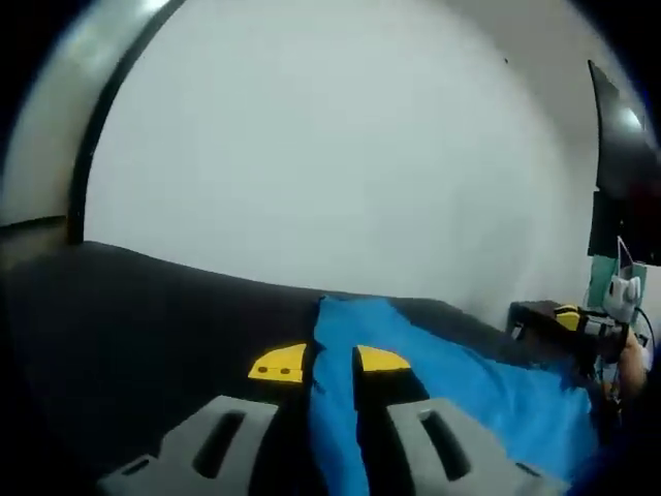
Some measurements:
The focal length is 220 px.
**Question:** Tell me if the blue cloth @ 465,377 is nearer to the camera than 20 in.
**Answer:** Yes

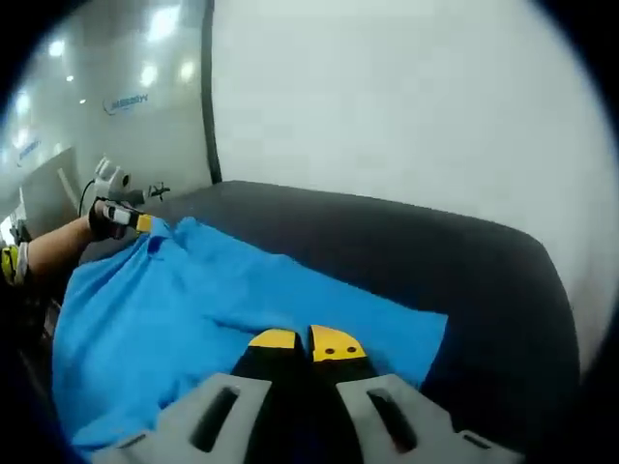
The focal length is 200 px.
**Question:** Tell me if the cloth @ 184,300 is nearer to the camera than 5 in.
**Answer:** No

